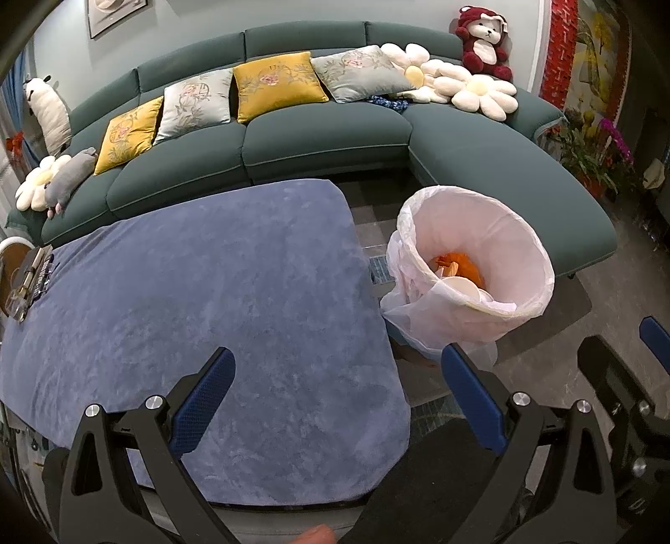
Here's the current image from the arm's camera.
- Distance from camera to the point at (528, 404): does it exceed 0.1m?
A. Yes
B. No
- B
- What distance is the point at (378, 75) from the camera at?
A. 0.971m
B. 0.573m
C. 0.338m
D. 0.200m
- A
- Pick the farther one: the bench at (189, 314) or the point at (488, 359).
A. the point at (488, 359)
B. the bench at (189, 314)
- A
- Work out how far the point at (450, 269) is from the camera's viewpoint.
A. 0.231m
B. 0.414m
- B
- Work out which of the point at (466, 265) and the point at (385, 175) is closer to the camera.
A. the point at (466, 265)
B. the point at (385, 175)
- A
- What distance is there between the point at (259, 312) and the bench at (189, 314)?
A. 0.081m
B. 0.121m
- B
